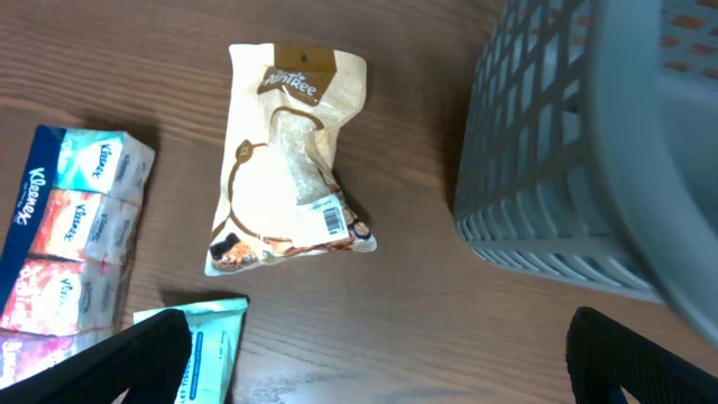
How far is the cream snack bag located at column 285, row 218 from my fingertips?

That's about 23.9 centimetres.

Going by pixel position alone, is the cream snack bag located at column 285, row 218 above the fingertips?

Yes.

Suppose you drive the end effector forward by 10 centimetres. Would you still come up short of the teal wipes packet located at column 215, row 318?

Yes

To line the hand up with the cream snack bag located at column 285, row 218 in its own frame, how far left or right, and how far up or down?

Aligning the claw with the cream snack bag located at column 285, row 218 in the gripper's own frame takes 6.7 centimetres to the left and 8.3 centimetres down.

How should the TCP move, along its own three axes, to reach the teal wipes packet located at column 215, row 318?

It's 12.3 centimetres to the left, 15.2 centimetres down and 16.2 centimetres forward.

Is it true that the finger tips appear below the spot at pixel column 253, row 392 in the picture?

No.

